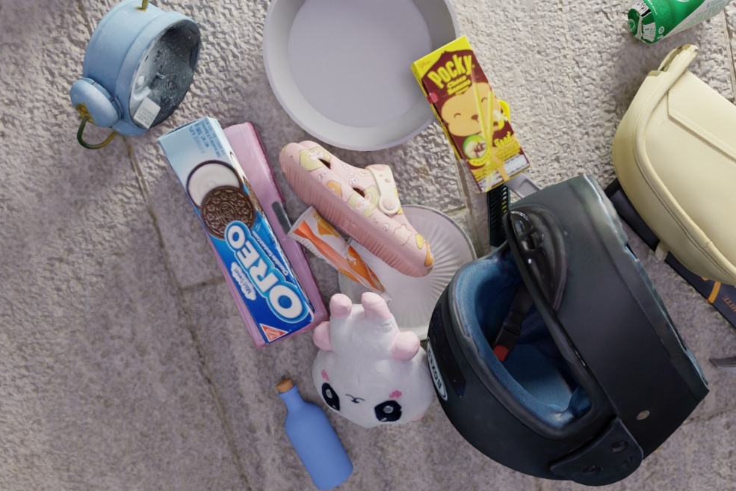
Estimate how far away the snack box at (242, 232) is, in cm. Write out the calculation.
Edges: (198, 119), (301, 332)
Actual size ≈ 23.7 cm
Size in pixels = sqrt((301 - 198)^2 + (332 - 119)^2) = 237 px
Focal length ≈ 690 px
Depth = focal length * actual size / size in pixels = 690 * 23.7 / 237 = 69.0 cm
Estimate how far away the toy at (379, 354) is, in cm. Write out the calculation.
Edges: (372, 292), (372, 428)
Actual size ≈ 14.2 cm
Size in pixels = 428 - 292 = 136 px
Depth = focal length * actual size / size in pixels = 690 * 14.2 / 136 = 72.0 cm
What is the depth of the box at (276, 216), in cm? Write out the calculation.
Edges: (224, 129), (303, 333)
Actual size ≈ 23.5 cm
Size in pixels = sqrt((303 - 224)^2 + (333 - 129)^2) = 219 px
Depth = focal length * actual size / size in pixels = 690 * 23.5 / 219 = 74.0 cm
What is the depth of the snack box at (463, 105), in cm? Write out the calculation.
Edges: (439, 48), (508, 180)
Actual size ≈ 15.2 cm
Size in pixels = sqrt((508 - 439)^2 + (180 - 48)^2) = 149 px
Depth = focal length * actual size / size in pixels = 690 * 15.2 / 149 = 70.4 cm
